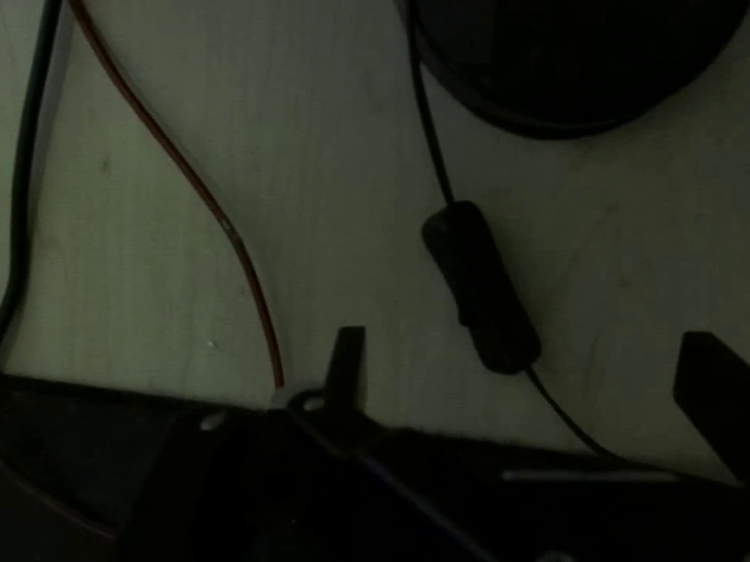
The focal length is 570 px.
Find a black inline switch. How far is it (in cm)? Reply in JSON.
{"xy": [458, 239], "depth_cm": 18.1}
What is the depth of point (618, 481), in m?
0.097
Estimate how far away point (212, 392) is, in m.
0.198
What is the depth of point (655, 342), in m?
0.208
